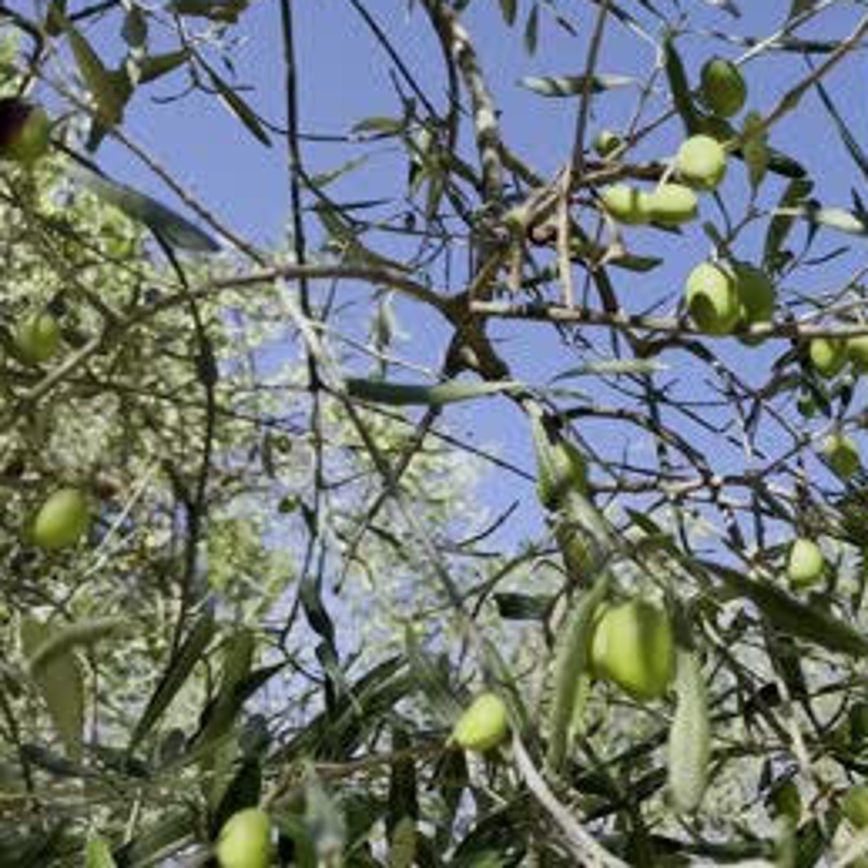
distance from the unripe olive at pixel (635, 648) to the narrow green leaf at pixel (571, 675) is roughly 16mm
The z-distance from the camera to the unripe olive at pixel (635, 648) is 574mm.
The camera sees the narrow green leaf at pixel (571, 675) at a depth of 571mm.
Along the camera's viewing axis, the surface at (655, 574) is 594mm out.
